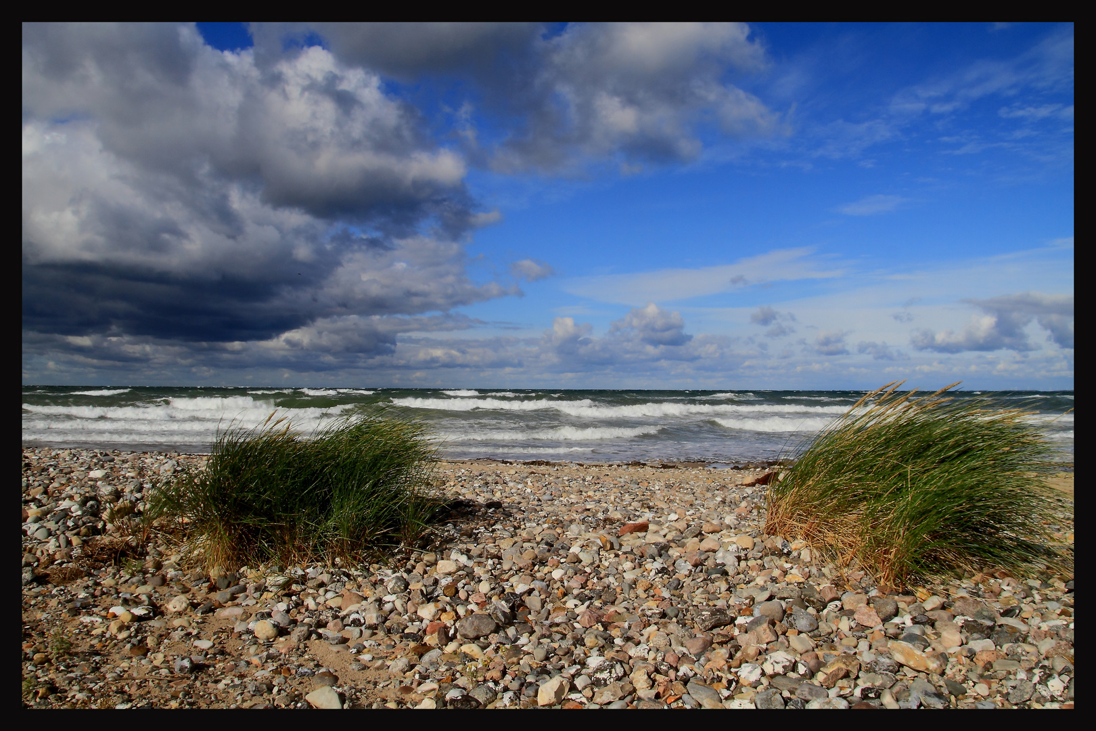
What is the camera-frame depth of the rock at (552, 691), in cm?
315.8
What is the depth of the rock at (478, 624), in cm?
387.1
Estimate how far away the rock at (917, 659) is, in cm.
336.3
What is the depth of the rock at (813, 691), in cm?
310.7
